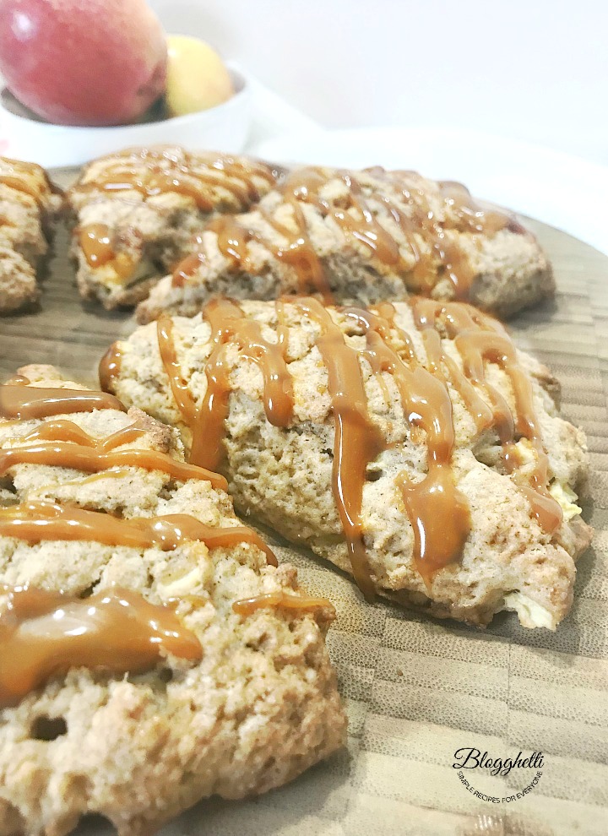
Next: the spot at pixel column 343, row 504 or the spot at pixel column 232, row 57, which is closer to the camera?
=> The spot at pixel column 343, row 504.
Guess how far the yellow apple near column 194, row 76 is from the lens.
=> 62.0 centimetres.
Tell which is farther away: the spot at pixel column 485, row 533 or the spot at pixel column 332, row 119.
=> The spot at pixel column 332, row 119.
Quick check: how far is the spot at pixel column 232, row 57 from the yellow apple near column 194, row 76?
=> 4.1 centimetres.
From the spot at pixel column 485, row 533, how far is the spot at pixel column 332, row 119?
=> 39.7 centimetres.
